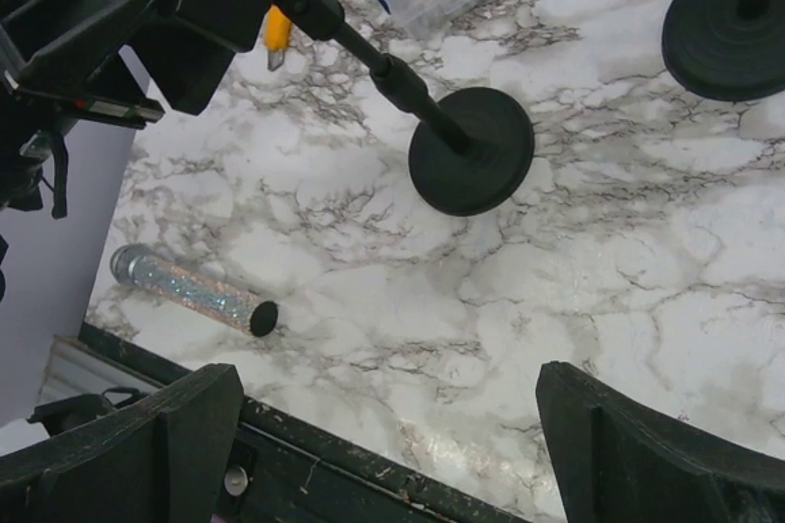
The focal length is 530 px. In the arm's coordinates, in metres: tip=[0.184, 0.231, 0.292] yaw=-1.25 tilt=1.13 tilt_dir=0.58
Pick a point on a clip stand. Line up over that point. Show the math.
Clip stand: pixel (473, 142)
Where the gripper would land: (584, 397)
Gap right in the picture ≈ -0.069 m
Gap up in the picture ≈ 0.209 m
Picture right, in the arm's axes = (cos(yaw), sin(yaw)) = (cos(-1.25), sin(-1.25)) = (0.315, -0.949)
Picture up, in the arm's axes = (-sin(yaw), cos(yaw)) = (0.949, 0.315)
Move = gap right × picture right + gap up × picture up = -0.069 × (0.315, -0.949) + 0.209 × (0.949, 0.315) = (0.177, 0.131) m
Target = tip + move = (0.184, 0.231) + (0.177, 0.131) = (0.361, 0.362) m
Length of the move = √(0.177² + 0.131²) = 0.220 m
Lined up before moving (within 0.02 m)? 0.220 ≥ 0.02, so no
